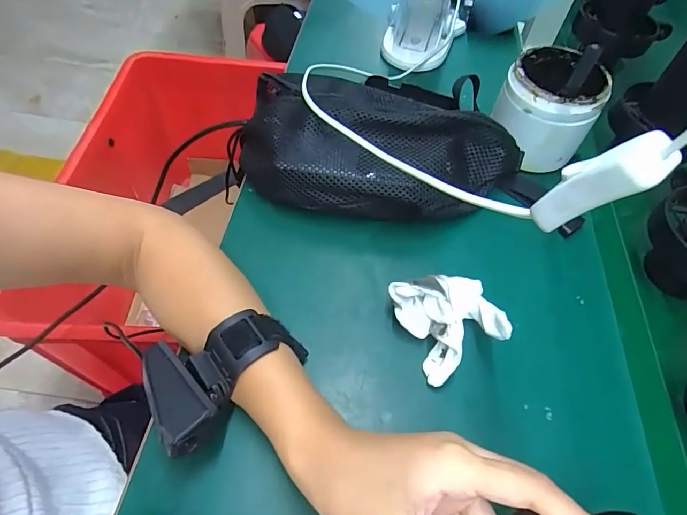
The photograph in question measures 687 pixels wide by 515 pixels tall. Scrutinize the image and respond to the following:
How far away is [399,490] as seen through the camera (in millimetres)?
202

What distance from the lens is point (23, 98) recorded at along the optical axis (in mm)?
1387

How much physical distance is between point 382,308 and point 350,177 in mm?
113

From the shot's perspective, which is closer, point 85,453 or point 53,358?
point 85,453

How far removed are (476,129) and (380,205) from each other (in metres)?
0.110

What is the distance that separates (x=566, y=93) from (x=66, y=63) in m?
1.675

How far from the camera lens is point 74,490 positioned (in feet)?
1.114

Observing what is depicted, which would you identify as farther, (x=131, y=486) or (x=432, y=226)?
(x=432, y=226)

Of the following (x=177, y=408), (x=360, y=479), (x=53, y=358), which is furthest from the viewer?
(x=53, y=358)

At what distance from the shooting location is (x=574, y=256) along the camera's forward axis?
0.387 m

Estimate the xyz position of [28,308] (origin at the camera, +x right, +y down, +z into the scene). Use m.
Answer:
(-0.377, 0.060, 0.523)

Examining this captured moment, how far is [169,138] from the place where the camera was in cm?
91.6

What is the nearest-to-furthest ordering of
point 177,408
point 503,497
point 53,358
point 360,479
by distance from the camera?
point 503,497 → point 360,479 → point 177,408 → point 53,358

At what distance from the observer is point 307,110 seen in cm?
36.7

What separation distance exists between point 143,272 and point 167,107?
0.690 m

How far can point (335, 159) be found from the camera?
355mm

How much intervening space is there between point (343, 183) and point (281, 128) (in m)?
0.077

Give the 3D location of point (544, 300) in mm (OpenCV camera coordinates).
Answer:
(186, 39, 385)

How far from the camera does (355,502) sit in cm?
20.7

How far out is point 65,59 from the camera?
1.470 m

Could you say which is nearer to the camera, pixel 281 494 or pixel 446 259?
pixel 281 494

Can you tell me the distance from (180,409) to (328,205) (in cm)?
19.7

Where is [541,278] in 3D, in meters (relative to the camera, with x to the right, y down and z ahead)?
(0.184, 0.019, 0.385)
